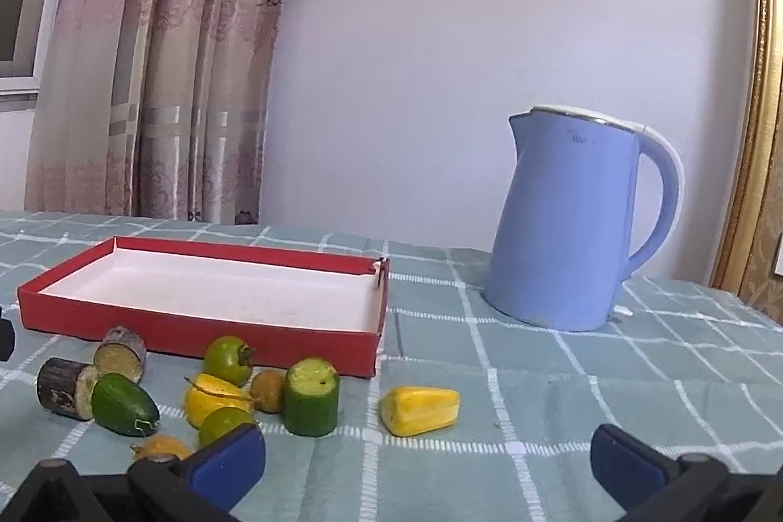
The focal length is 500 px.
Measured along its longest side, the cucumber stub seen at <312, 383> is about 0.048 meters.
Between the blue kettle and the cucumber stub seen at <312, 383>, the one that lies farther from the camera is the blue kettle.
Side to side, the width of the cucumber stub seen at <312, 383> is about 0.032 meters.
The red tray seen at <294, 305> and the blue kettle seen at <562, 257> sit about 0.272 meters from each other.
